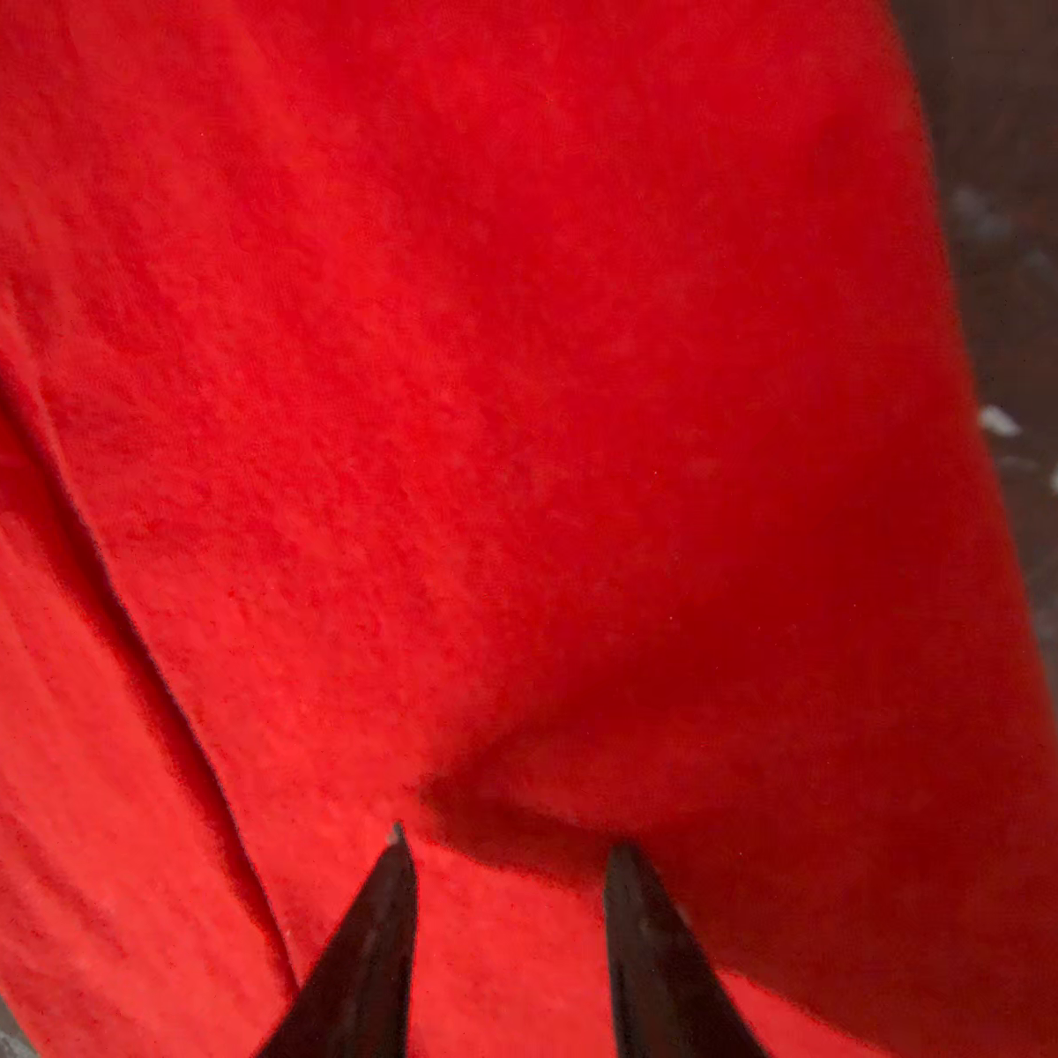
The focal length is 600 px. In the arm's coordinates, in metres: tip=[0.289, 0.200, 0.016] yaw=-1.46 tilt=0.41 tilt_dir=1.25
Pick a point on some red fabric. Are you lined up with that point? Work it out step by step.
Red fabric: at (327, 406)
Spot straight below the gripper: (505, 856)
Gap right in the image ≈ -0.028 m
Gap up in the image ≈ 0.067 m
Image right, in the arm's axes = (cos(yaw), sin(yaw)) = (cos(-1.46), sin(-1.46)) = (0.111, -0.994)
Image up, in the arm's axes = (-sin(yaw), cos(yaw)) = (0.994, 0.111)
Move = gap right * image right + gap up * image up = -0.028 * (0.111, -0.994) + 0.067 * (0.994, 0.111) = (0.063, 0.035) m
Goal = tip + move = (0.289, 0.200) + (0.063, 0.035) = (0.352, 0.235) m
Length of the move = sqrt(0.063^2 + 0.035^2) = 0.072 m
Lined up (within 0.02 m)? 0.072 >= 0.02, so no
